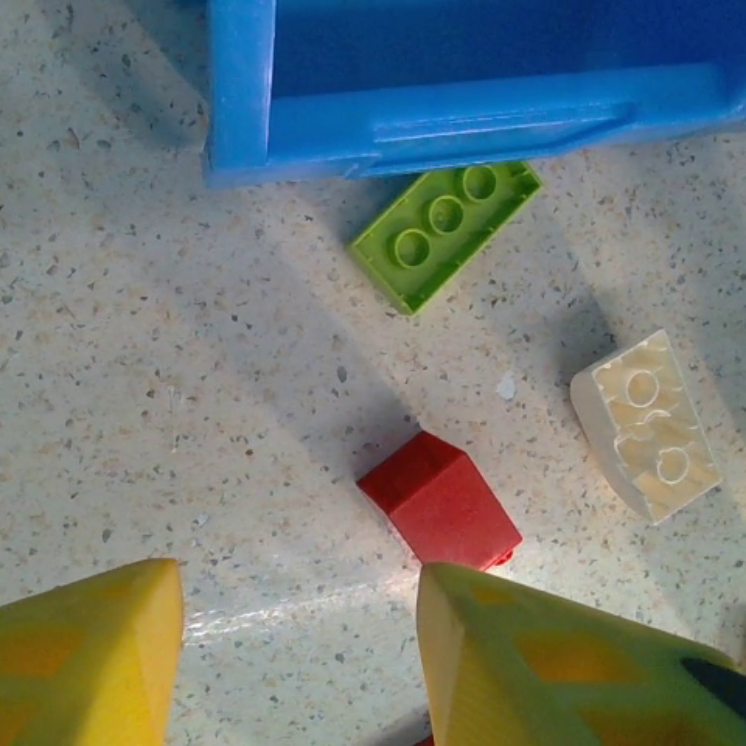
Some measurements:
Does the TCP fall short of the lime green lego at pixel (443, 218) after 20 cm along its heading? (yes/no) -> no
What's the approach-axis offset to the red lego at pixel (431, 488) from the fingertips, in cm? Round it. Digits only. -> 8
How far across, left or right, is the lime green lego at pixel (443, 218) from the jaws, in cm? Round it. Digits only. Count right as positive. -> 5
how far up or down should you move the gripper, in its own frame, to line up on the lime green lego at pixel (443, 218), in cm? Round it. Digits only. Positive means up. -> 3
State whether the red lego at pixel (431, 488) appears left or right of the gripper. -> right
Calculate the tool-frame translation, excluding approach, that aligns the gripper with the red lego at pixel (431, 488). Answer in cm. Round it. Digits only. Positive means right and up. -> [4, -4]
